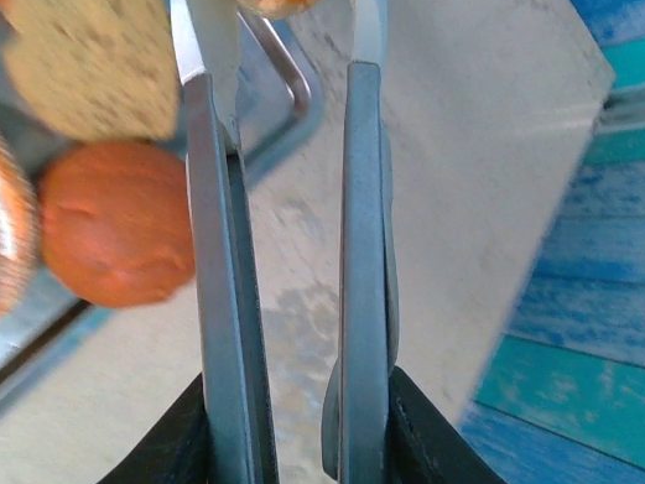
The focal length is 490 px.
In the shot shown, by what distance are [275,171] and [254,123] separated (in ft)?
0.12

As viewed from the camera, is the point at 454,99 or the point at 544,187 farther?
the point at 544,187

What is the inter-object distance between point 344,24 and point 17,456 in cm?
35.9

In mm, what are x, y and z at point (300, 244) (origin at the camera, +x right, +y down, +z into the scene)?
(-17, 2, 357)

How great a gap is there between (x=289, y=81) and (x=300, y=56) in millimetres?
20

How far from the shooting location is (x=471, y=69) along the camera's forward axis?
441 mm

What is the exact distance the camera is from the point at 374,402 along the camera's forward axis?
7.7 centimetres

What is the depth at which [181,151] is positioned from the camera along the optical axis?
30.5 cm

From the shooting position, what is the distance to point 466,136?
443mm

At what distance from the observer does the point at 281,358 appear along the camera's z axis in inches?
13.97

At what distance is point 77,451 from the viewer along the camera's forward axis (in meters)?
0.28

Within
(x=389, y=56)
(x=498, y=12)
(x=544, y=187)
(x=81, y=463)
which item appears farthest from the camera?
(x=544, y=187)

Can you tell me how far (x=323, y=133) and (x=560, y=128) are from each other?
0.29 metres

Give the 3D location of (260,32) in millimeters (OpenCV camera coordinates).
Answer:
(-43, -144, 328)

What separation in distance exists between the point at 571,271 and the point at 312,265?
1.078 feet

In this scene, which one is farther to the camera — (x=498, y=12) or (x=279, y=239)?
(x=498, y=12)

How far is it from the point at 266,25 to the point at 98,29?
118mm

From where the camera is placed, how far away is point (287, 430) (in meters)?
0.36

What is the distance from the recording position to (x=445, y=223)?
435 mm

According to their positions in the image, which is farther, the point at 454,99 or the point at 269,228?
the point at 454,99

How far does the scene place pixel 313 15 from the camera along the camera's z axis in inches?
13.83

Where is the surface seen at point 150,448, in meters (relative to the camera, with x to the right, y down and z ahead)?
(-0.023, 0.027, 0.064)

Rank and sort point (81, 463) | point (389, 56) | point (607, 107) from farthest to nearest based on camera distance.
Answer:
point (607, 107), point (389, 56), point (81, 463)
